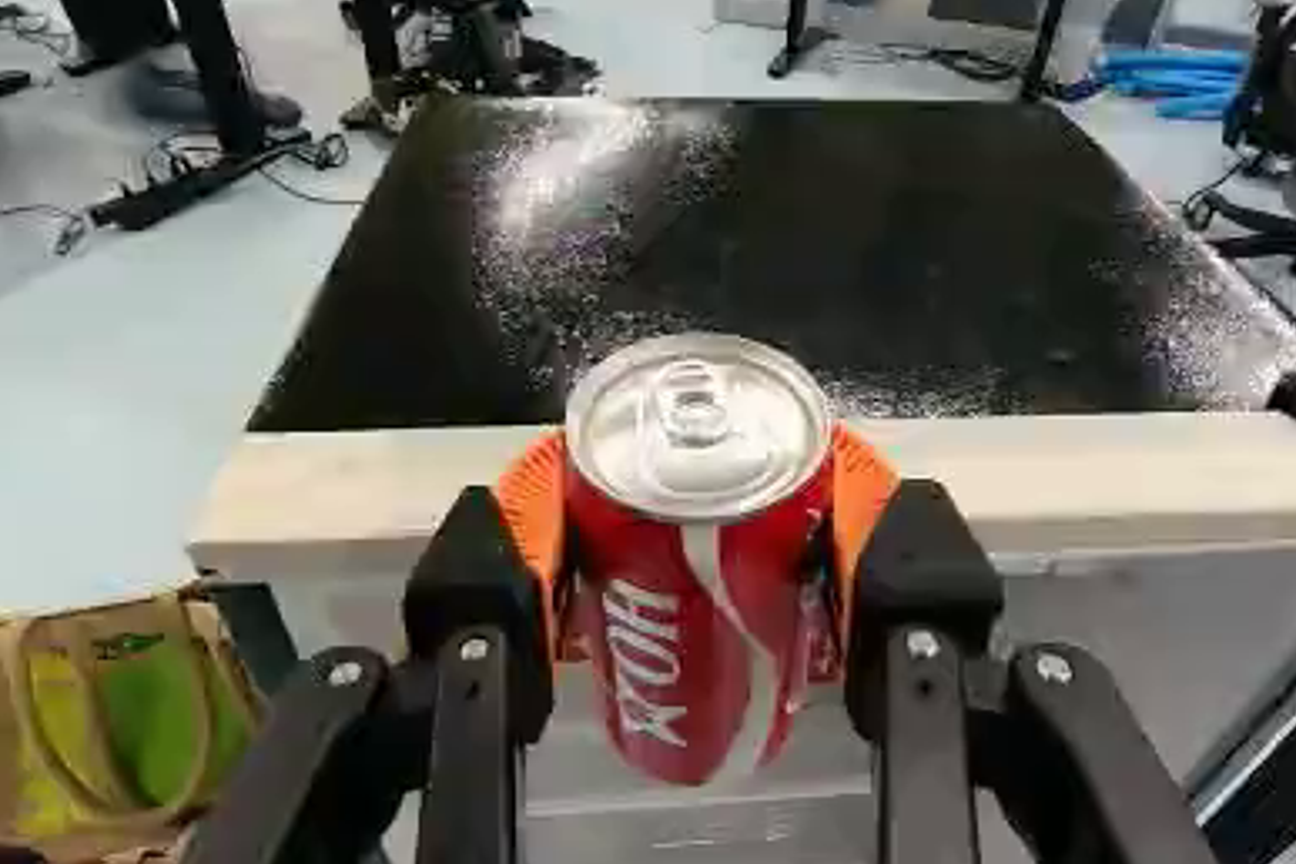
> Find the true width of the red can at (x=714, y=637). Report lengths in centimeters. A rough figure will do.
5
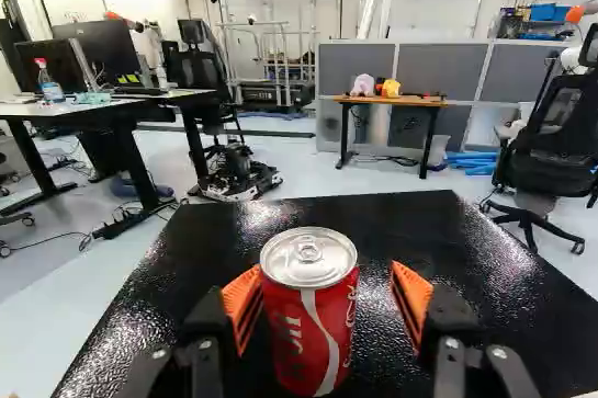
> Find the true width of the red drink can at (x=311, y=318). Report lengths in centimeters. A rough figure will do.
5
